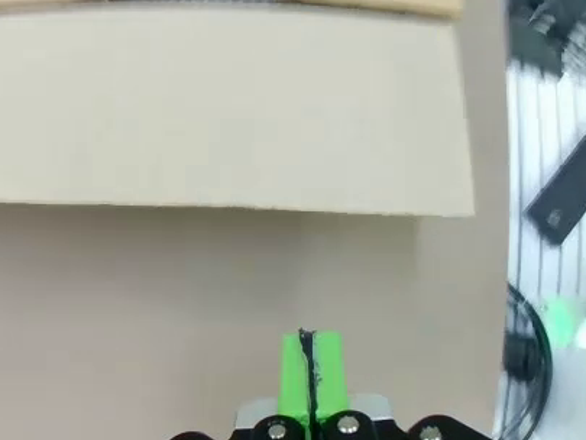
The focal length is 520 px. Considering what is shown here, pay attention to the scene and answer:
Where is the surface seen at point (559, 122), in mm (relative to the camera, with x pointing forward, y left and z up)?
(594, -336, 122)

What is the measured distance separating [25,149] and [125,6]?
110 millimetres

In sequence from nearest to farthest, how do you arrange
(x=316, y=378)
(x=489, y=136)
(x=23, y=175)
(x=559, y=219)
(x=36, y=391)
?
(x=316, y=378), (x=23, y=175), (x=36, y=391), (x=489, y=136), (x=559, y=219)

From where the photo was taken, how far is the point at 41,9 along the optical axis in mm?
294

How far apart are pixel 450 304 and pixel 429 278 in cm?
2.8

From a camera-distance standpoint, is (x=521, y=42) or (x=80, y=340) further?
(x=521, y=42)

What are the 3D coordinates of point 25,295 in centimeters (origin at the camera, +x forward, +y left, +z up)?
(37.4, 21.1, -6.1)

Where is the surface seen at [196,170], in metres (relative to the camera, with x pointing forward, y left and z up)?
(0.271, 0.051, 0.026)

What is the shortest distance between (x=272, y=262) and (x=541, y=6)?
49.1 centimetres

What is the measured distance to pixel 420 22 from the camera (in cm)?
31.8

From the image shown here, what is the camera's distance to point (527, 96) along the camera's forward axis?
1.946 feet

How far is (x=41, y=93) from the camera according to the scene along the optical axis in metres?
0.276

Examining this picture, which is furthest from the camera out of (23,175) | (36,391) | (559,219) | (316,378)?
(559,219)

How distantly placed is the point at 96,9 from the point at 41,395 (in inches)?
11.50

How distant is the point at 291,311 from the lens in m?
0.393

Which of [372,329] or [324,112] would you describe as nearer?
[324,112]

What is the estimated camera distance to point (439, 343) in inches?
15.80

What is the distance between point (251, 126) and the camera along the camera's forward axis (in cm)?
28.2

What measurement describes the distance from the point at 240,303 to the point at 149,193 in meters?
0.151

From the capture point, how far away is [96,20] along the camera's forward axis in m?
0.293

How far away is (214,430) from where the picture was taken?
377mm

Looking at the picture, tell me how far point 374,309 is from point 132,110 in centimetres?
23.4

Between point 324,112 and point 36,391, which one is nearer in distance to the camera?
point 324,112
